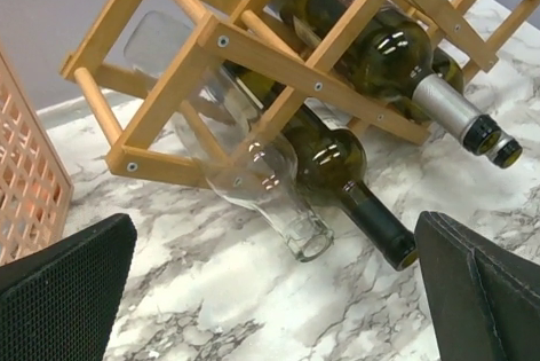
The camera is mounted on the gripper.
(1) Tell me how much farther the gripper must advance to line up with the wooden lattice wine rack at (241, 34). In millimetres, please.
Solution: That'd be 178 mm.
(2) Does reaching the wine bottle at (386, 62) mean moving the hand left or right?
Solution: Confirmed: right.
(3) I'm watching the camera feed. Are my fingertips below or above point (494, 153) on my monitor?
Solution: In the image, the fingertips are below point (494, 153).
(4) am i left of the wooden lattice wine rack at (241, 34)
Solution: No
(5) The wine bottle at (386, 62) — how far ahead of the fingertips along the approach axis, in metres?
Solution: I'd say 0.236 m.
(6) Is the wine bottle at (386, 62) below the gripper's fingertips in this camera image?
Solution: No.
